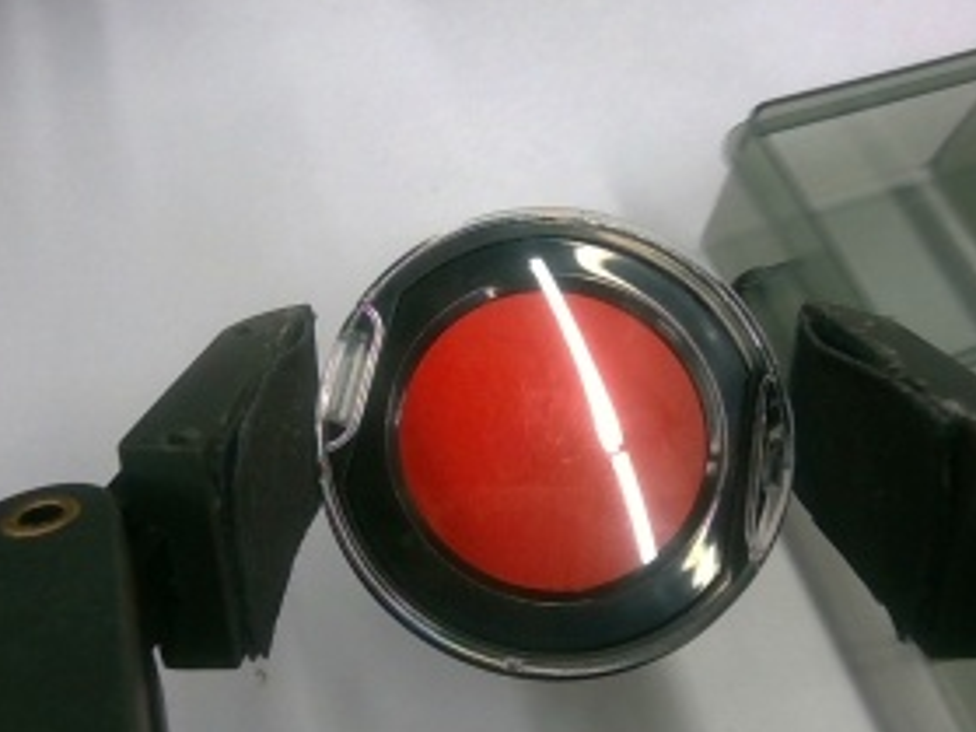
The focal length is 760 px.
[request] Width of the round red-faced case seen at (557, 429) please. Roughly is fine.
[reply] About 5 cm.
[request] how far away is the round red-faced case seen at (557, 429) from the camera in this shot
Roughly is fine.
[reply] About 9 cm.
